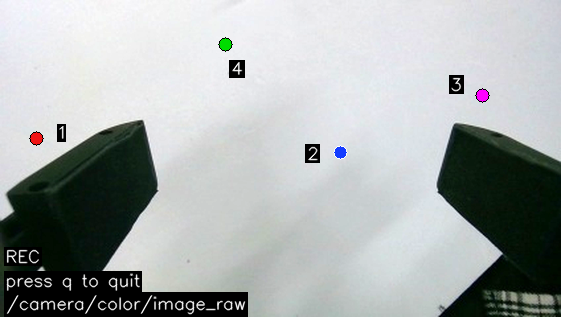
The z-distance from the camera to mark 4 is 9.3 inches.
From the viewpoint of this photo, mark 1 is 8.0 inches away.
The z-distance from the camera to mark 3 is 7.7 inches.
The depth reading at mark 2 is 7.2 inches.
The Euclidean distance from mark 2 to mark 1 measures 8.4 inches.
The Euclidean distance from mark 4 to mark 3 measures 7.7 inches.
